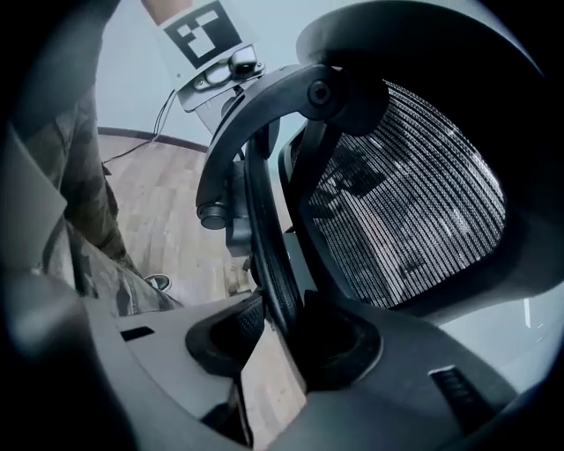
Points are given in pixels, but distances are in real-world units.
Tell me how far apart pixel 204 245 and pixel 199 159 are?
988mm

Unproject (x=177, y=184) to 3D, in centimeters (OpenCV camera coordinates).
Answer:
(-90.8, -34.6, 94.2)

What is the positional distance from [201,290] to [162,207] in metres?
0.67

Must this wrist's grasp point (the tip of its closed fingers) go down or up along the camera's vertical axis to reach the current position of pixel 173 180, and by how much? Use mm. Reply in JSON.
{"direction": "up", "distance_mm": 443}

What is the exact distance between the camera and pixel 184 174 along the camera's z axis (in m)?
1.03

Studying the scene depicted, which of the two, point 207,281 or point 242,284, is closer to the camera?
point 207,281

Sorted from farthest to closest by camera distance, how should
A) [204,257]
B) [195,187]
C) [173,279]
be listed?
1. [195,187]
2. [204,257]
3. [173,279]

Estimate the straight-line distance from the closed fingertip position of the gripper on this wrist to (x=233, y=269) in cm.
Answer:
91.0

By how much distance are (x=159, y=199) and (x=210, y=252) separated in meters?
0.58

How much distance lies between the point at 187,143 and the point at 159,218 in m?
0.98

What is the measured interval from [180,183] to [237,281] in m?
0.96

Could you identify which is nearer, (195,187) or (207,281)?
(207,281)

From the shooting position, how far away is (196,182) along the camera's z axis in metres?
1.07

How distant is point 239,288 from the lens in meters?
0.85

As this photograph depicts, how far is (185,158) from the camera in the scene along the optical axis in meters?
1.12

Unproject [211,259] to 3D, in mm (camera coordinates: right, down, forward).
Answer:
(-495, 241, 845)

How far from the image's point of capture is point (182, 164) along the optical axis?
3.501ft

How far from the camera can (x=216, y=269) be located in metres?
0.83

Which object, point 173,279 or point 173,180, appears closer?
point 173,279

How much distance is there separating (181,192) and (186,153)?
582 millimetres

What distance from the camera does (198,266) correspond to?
769mm

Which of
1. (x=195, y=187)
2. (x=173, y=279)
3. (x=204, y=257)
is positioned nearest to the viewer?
(x=173, y=279)

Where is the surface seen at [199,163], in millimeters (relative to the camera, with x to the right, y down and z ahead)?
(-884, -650, 1199)

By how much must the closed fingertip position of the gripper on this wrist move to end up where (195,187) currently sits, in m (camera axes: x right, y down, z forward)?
(-0.780, -0.390, 0.934)

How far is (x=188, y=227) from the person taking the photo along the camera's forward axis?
84.6 centimetres

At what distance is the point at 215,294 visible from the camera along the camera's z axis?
2.441 feet
